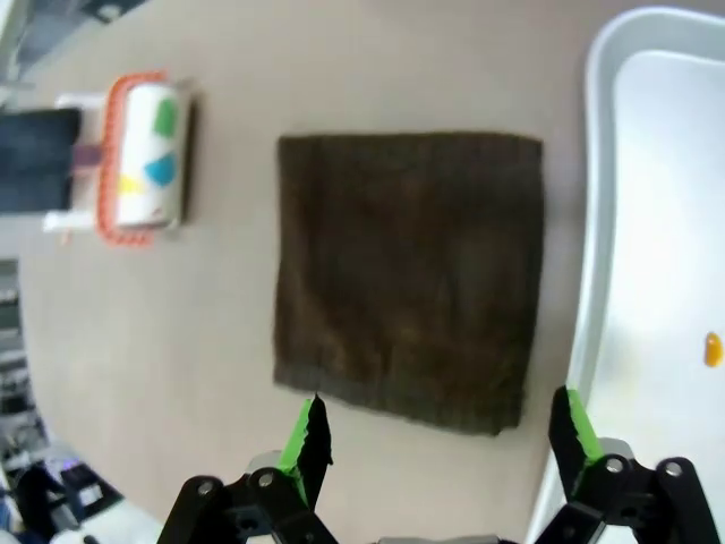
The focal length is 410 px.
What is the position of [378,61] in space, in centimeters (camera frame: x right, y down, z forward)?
(1.4, -13.7, 23.0)

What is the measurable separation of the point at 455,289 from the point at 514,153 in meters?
0.077

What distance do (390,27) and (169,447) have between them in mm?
401

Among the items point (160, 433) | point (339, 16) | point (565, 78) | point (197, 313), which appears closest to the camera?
point (565, 78)

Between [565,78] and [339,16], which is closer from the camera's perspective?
[565,78]

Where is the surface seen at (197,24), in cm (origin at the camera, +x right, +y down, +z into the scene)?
(-14.2, -23.3, 30.0)

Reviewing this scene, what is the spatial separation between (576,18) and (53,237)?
59.6cm

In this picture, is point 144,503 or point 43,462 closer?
point 144,503

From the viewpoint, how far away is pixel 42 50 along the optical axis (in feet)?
7.146

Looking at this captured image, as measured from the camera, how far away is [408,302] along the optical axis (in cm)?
22.3

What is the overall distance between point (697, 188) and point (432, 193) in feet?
0.478

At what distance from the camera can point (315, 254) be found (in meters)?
0.247

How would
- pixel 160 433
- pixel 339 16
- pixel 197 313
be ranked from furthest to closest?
1. pixel 160 433
2. pixel 197 313
3. pixel 339 16

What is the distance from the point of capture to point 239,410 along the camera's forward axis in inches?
11.92

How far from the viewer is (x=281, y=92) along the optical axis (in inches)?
10.36

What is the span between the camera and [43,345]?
1.623 feet

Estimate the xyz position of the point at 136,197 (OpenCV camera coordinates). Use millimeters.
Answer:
(-155, -61, 260)

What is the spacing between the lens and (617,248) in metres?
0.179

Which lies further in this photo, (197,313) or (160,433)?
(160,433)

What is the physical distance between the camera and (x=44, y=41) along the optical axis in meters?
2.166

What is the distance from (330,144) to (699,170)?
211 mm

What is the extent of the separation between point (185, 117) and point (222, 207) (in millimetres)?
83

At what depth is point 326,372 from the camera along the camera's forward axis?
0.248m
